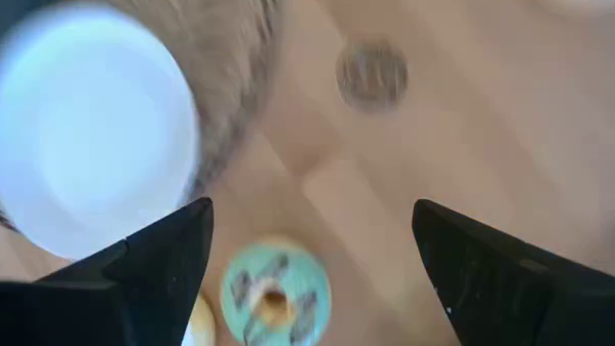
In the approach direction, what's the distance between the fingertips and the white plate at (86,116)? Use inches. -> about 6.9 inches
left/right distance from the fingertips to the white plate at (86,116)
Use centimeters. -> left: 17.6 centimeters
